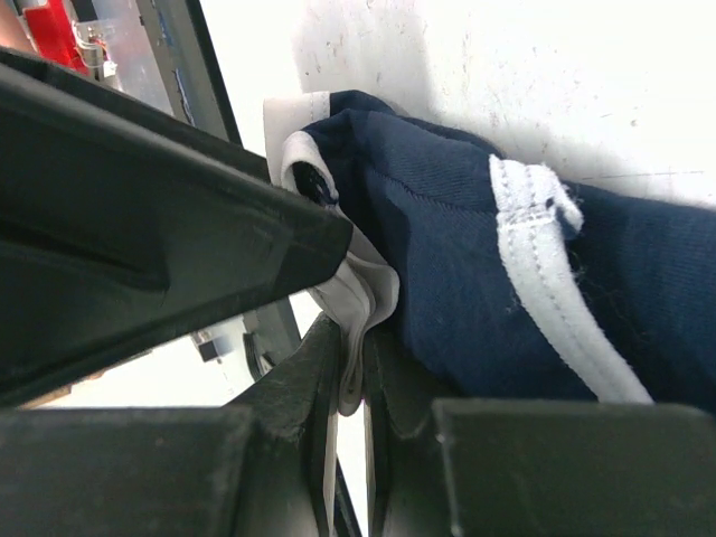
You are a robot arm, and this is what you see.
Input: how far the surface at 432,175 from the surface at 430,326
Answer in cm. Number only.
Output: 3.3
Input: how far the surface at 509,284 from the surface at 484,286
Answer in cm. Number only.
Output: 0.6
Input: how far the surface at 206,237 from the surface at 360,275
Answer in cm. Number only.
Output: 4.6
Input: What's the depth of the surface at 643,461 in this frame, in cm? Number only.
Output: 3.1
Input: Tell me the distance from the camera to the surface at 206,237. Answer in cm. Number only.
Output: 8.6
